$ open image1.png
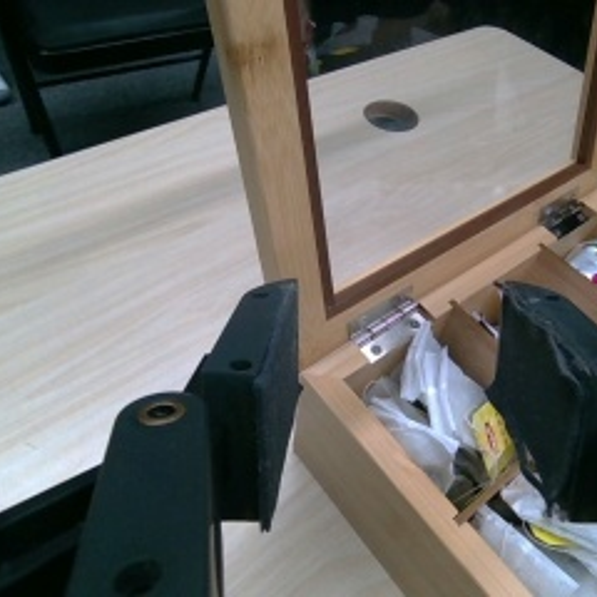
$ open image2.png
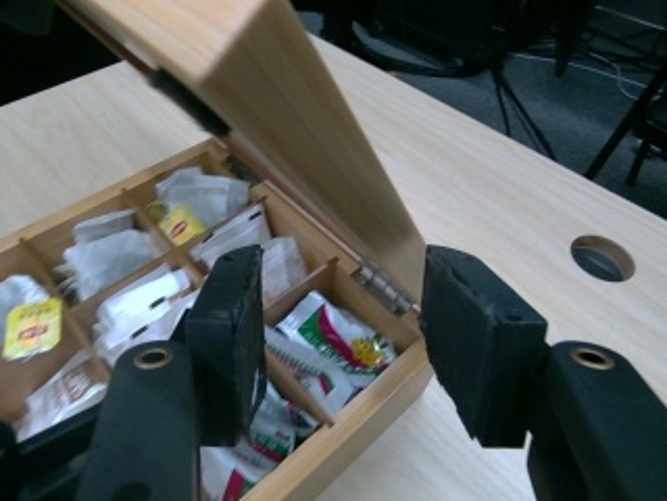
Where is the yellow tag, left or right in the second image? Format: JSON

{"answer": "left"}

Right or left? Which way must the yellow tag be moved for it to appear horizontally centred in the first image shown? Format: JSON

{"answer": "left"}

